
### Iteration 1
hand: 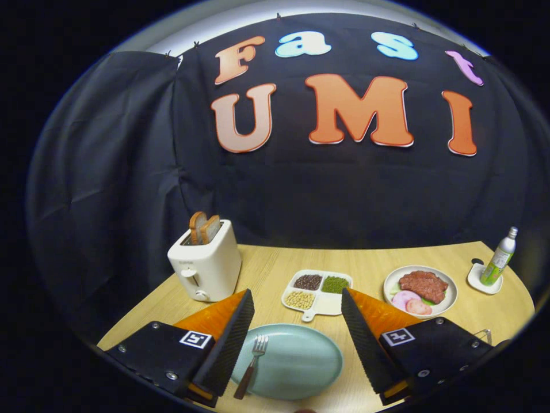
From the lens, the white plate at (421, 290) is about 299 mm away.

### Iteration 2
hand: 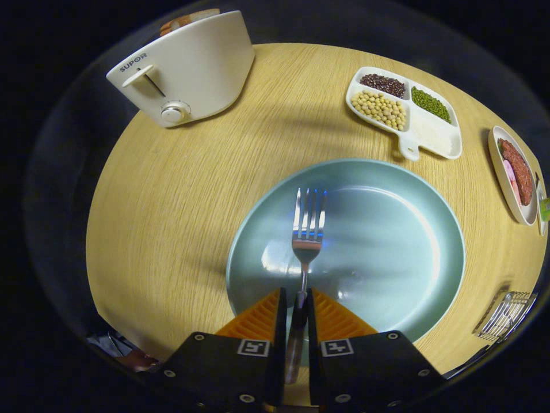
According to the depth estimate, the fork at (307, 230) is 150 mm from the camera.

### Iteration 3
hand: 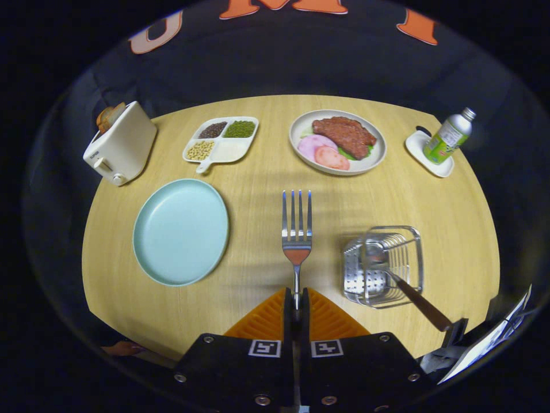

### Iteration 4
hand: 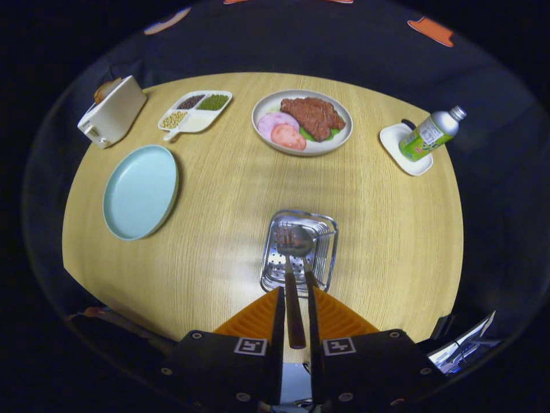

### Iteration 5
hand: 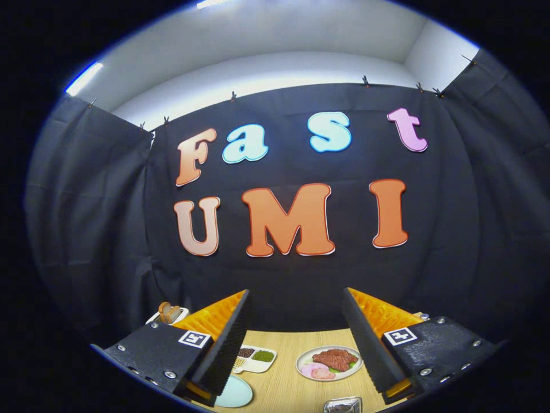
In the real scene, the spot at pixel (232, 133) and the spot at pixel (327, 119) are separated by 475 mm, point to point.

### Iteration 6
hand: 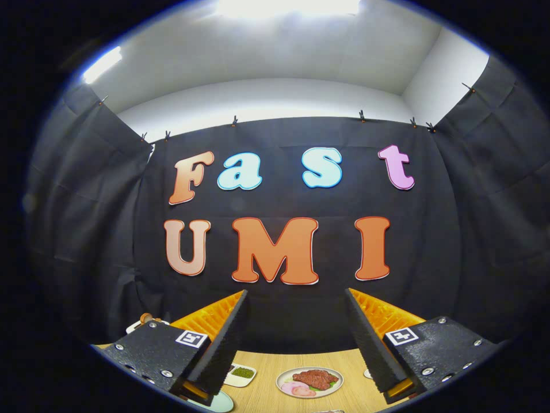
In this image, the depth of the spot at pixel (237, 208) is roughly 834 mm.
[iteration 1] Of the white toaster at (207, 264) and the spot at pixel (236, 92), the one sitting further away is the spot at pixel (236, 92).
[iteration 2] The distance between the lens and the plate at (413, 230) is 137 mm.
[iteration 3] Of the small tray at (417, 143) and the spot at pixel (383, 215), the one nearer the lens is the spot at pixel (383, 215).
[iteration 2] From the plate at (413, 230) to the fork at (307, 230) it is 101 mm.
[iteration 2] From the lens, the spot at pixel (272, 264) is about 151 mm away.
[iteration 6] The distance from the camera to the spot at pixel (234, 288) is 716 mm.
